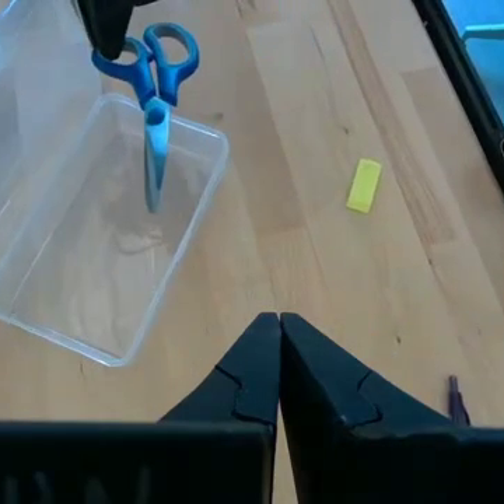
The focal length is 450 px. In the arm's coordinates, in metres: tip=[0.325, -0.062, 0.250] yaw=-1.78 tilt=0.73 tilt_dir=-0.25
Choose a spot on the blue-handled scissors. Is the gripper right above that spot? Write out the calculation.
Blue-handled scissors: pixel (157, 100)
Spot straight below the gripper: (240, 405)
Error right in the picture ~ -0.059 m
Error up in the picture ~ 0.180 m
Picture right, in the arm's axes = (cos(yaw), sin(yaw)) = (cos(-1.78), sin(-1.78)) = (-0.208, -0.978)
Picture up, in the arm's axes = (-sin(yaw), cos(yaw)) = (0.978, -0.208)
Move = error right * picture right + error up * picture up = -0.059 * (-0.208, -0.978) + 0.180 * (0.978, -0.208) = (0.188, 0.020) m
Target = tip + move = (0.325, -0.062) + (0.188, 0.020) = (0.513, -0.042) m
Distance to move = sqrt(0.188**2 + 0.020**2) = 0.189 m
Lined up (within 0.02 m)? 0.189 >= 0.02, so no
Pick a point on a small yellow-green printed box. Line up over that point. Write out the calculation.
Small yellow-green printed box: pixel (363, 191)
Spot straight below the gripper: (240, 405)
Error right in the picture ~ 0.111 m
Error up in the picture ~ 0.185 m
Picture right, in the arm's axes = (cos(yaw), sin(yaw)) = (cos(-1.78), sin(-1.78)) = (-0.208, -0.978)
Picture up, in the arm's axes = (-sin(yaw), cos(yaw)) = (0.978, -0.208)
Move = error right * picture right + error up * picture up = 0.111 * (-0.208, -0.978) + 0.185 * (0.978, -0.208) = (0.158, -0.147) m
Target = tip + move = (0.325, -0.062) + (0.158, -0.147) = (0.483, -0.209) m
Distance to move = sqrt(0.158**2 + (-0.147)**2) = 0.216 m
Lined up to begin with (within 0.02 m)? 0.216 >= 0.02, so no
